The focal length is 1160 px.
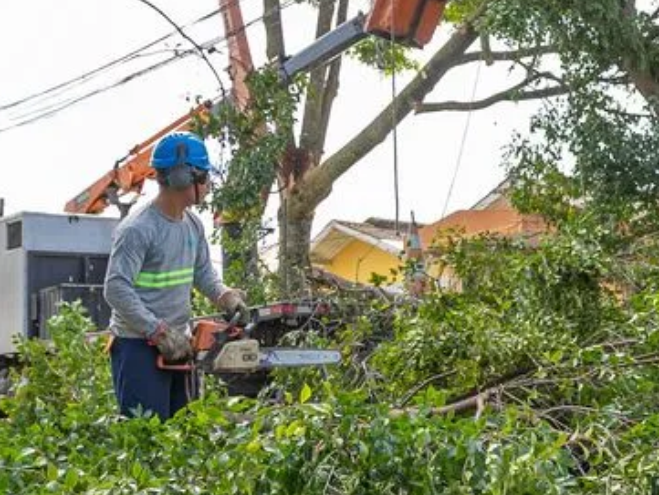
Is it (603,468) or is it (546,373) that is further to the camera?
(546,373)

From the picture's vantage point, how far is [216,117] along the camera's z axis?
15.2 meters

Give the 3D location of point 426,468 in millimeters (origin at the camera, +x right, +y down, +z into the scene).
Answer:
(289, 654, 3472)

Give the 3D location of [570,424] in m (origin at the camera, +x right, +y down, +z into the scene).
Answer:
(0.98, 0.72, 4.68)

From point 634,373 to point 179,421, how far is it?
78.0 inches

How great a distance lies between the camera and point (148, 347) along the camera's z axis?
5.20 metres

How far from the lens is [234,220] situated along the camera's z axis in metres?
15.1

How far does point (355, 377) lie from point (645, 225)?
142 inches

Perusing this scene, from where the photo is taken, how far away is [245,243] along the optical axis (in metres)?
13.8

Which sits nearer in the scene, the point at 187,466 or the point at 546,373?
the point at 187,466

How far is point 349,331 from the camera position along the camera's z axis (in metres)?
7.03

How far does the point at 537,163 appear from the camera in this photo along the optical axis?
12208 mm

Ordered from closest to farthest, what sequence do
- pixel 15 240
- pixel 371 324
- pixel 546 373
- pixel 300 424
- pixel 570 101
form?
pixel 300 424 → pixel 546 373 → pixel 371 324 → pixel 570 101 → pixel 15 240

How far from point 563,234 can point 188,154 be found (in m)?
2.61

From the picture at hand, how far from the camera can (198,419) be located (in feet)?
12.7

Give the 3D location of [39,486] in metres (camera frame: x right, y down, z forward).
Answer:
(-0.92, 0.76, 3.86)

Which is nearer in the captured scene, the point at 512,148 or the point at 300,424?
the point at 300,424

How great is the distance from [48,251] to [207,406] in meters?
10.8

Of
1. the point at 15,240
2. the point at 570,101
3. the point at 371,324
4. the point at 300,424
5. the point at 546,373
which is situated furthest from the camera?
the point at 15,240

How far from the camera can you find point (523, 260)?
6.71 metres

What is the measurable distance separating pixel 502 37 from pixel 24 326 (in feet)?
21.4

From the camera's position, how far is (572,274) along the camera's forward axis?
6449mm

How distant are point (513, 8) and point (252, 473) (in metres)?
8.46
